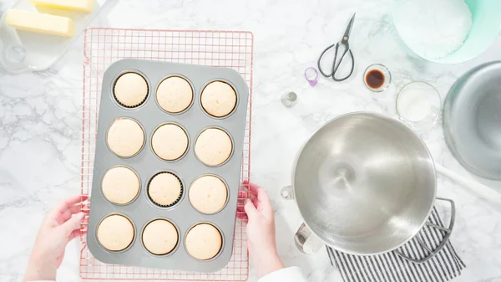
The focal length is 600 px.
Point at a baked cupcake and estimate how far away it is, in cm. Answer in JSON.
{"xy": [125, 137], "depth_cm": 96.3}
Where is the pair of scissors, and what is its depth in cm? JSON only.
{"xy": [342, 56], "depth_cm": 111.3}
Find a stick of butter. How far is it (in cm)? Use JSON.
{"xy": [40, 23], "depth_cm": 107.5}
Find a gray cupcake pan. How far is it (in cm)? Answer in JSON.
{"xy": [159, 165], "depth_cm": 98.2}
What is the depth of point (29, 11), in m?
1.100
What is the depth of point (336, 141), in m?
1.043
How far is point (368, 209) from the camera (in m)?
1.029
